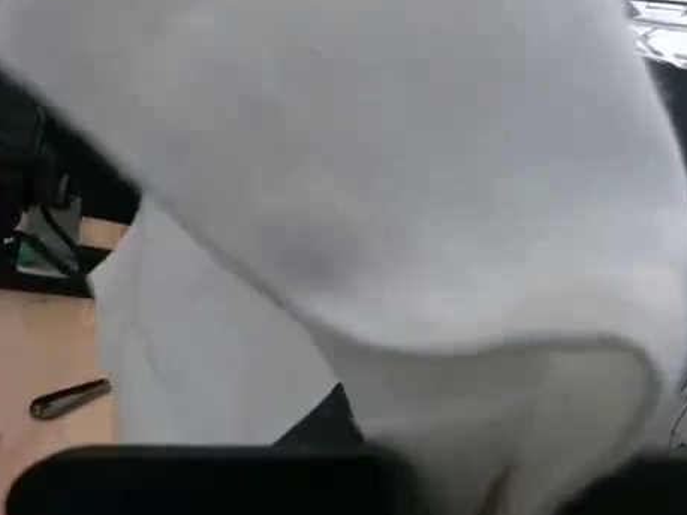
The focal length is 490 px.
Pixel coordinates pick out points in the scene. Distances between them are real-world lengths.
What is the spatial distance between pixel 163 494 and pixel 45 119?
18.75 inches

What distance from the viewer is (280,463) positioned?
0.034 m

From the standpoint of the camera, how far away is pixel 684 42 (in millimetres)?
2999

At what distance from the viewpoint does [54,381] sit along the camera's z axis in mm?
383

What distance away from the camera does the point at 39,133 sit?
41.1cm

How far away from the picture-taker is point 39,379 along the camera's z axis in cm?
37.8

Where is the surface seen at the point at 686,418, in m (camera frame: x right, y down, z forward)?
(2.287, 1.074, 3.130)

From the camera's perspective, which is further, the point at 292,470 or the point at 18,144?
the point at 18,144

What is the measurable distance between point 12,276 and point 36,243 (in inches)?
1.49

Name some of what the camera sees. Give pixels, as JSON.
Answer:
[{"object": "napkin", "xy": [373, 211]}]

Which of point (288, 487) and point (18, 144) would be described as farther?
point (18, 144)

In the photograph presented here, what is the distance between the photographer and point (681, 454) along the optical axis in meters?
0.033

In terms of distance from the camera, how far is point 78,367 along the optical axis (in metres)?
0.405

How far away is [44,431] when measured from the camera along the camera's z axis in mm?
340

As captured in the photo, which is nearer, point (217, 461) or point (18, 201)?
point (217, 461)

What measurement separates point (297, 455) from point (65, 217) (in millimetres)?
603

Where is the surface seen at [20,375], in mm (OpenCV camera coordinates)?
(-247, 90, 374)
